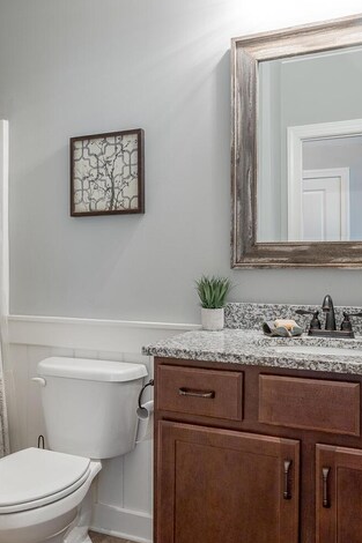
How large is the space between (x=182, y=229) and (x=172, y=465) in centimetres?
94

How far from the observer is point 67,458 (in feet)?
6.68

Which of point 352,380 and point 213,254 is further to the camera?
point 213,254

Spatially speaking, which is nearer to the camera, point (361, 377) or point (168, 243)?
point (361, 377)

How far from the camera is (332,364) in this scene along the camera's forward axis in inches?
58.8

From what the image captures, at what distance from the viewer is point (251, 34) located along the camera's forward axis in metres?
2.08

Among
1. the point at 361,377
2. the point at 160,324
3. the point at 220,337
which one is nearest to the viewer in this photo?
the point at 361,377

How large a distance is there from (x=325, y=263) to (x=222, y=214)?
0.45 m

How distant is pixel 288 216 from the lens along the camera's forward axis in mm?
2047

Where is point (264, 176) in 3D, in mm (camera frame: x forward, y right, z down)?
(2083, 315, -366)

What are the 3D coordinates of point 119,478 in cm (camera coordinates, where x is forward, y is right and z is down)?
(235, -27, 91)

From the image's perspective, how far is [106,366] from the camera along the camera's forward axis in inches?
86.3

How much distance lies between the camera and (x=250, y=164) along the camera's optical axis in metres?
2.09

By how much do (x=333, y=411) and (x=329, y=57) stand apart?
1258 millimetres

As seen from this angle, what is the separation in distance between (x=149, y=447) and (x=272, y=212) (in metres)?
1.11

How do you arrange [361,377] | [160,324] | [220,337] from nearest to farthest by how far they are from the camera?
[361,377], [220,337], [160,324]

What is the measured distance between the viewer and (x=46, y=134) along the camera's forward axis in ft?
8.22

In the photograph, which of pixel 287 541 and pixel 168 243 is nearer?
pixel 287 541

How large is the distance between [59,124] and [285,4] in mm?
1098

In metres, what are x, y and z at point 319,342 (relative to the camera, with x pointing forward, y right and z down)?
(1.84, 0.46, 0.24)

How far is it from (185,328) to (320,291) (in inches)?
21.8

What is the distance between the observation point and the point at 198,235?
2.20 meters

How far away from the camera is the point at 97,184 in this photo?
2373mm
